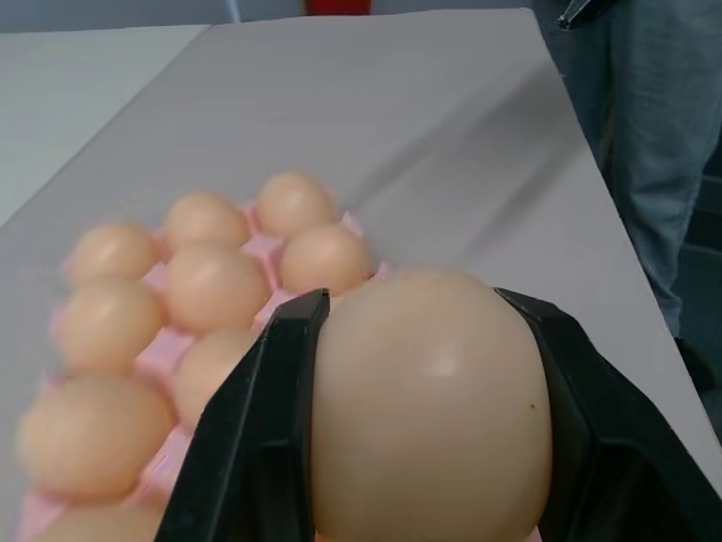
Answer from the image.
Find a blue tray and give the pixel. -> No blue tray visible
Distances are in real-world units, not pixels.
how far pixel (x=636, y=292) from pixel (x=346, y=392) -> About 198 mm
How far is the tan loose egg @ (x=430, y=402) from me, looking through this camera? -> About 65 mm
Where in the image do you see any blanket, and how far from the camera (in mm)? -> No blanket visible
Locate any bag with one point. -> Can't see any bag
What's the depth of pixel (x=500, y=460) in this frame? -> About 64 mm
